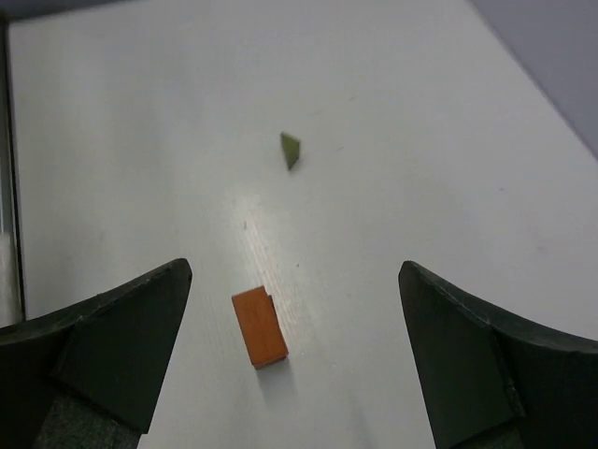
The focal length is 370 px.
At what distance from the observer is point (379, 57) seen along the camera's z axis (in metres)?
0.54

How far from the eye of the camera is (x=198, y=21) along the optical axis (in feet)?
1.84

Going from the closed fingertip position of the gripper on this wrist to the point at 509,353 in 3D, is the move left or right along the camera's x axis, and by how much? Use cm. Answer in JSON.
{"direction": "right", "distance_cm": 4.4}

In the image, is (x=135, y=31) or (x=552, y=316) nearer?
(x=552, y=316)

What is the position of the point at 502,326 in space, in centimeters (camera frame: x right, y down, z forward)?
(4.3, 2.3, 8.0)

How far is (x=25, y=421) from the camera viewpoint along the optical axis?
66mm

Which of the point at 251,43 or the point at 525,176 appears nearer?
the point at 525,176

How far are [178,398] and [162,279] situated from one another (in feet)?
0.92

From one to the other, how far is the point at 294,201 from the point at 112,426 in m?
0.35

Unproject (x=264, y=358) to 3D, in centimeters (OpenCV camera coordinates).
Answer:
(-3.4, 11.0, 29.5)

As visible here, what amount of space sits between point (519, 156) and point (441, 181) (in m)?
0.12

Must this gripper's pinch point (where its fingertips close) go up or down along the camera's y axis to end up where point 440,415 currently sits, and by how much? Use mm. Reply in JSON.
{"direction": "down", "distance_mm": 36}

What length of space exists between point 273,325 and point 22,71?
517 millimetres

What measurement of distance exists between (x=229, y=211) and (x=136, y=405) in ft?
1.09

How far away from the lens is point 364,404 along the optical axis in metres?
0.35

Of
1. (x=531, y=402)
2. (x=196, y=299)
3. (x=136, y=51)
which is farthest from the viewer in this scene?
(x=136, y=51)

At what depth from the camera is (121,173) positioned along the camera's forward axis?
446mm

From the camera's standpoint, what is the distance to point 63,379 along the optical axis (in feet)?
0.24

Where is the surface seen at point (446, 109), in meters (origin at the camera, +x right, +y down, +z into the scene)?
(0.192, -0.154, 0.503)

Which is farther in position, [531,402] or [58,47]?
[58,47]

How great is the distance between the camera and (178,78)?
513mm

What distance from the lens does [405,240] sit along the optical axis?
0.42 metres

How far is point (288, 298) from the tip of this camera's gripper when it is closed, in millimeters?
248

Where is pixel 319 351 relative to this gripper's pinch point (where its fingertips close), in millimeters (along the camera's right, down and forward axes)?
(18, 111, 219)

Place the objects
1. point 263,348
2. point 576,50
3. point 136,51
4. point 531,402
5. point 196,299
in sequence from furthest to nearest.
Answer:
point 136,51
point 576,50
point 196,299
point 263,348
point 531,402

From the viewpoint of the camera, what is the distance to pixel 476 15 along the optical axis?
0.59m
